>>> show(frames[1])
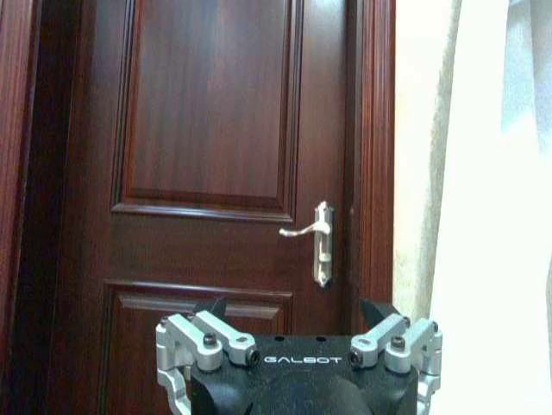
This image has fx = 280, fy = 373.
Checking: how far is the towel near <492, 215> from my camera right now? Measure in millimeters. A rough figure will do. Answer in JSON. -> {"result_mm": 567}
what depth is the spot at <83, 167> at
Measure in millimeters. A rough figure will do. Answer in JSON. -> {"result_mm": 673}
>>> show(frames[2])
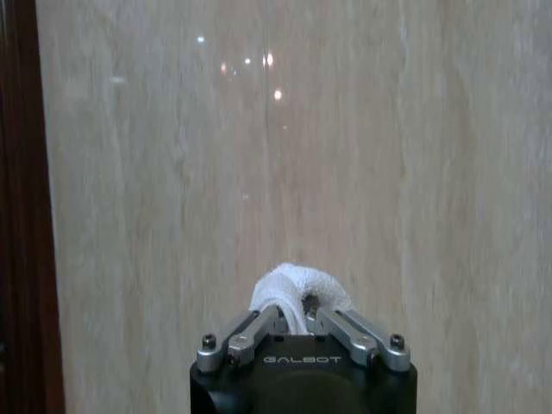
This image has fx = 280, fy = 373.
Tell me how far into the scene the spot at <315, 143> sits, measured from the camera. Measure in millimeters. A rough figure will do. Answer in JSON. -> {"result_mm": 270}
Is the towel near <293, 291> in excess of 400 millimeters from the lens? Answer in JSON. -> {"result": false}
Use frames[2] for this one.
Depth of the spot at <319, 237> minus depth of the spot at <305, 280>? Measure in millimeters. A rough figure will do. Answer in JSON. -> {"result_mm": 79}
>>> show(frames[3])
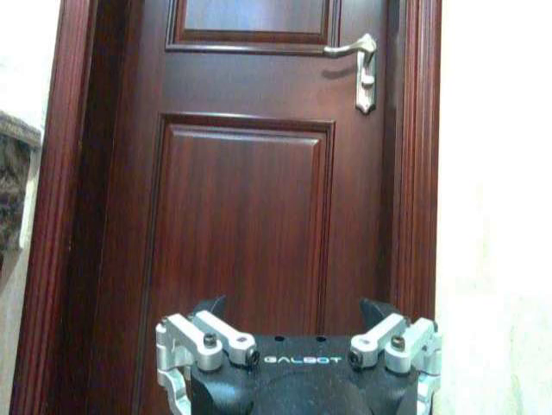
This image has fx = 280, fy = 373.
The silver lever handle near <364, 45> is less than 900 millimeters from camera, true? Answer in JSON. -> {"result": true}
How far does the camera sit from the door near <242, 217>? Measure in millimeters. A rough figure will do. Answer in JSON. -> {"result_mm": 670}
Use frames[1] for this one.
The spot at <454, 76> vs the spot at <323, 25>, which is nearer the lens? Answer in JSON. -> {"result": "spot at <454, 76>"}
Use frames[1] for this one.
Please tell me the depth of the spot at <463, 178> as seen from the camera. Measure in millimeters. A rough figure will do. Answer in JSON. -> {"result_mm": 573}
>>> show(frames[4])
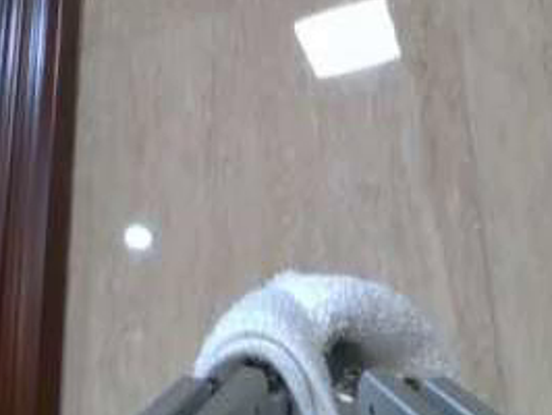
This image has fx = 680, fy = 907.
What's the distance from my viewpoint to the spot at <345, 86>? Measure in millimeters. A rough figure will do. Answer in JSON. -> {"result_mm": 399}
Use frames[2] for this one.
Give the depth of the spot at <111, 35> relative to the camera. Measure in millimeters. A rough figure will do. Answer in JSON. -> {"result_mm": 296}
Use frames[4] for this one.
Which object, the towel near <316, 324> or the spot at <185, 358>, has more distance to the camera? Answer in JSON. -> {"result": "spot at <185, 358>"}
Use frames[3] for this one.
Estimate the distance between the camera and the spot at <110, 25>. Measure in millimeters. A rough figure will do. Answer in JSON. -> {"result_mm": 681}
